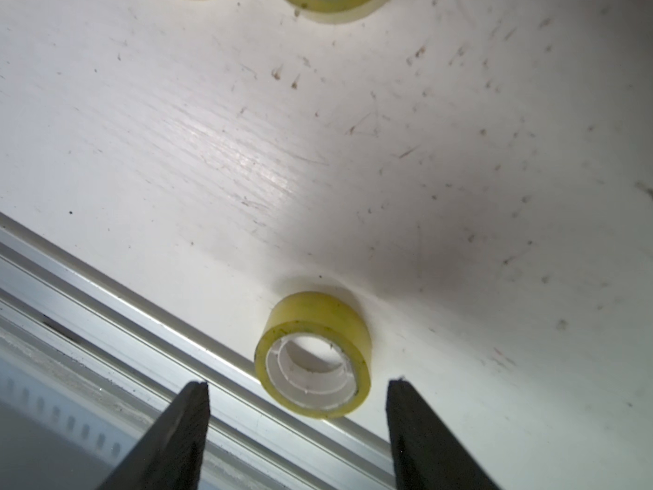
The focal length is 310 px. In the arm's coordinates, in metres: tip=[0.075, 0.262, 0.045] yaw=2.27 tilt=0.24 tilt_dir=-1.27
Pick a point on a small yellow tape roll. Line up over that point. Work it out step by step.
Small yellow tape roll: pixel (320, 388)
Where the gripper would land: (308, 343)
Error right in the picture ≈ 0.004 m
Error up in the picture ≈ -0.027 m
Picture right, in the arm's axes = (cos(yaw), sin(yaw)) = (cos(2.27), sin(2.27)) = (-0.644, 0.765)
Picture up, in the arm's axes = (-sin(yaw), cos(yaw)) = (-0.765, -0.644)
Move = error right · picture right + error up · picture up = 0.004 · (-0.644, 0.765) + (-0.027) · (-0.765, -0.644) = (0.018, 0.020) m
Goal = tip + move = (0.075, 0.262) + (0.018, 0.020) = (0.093, 0.282) m
Distance to move = √(0.018² + 0.020²) = 0.027 m
Lined up already (within 0.02 m)? 0.027 ≥ 0.02, so no
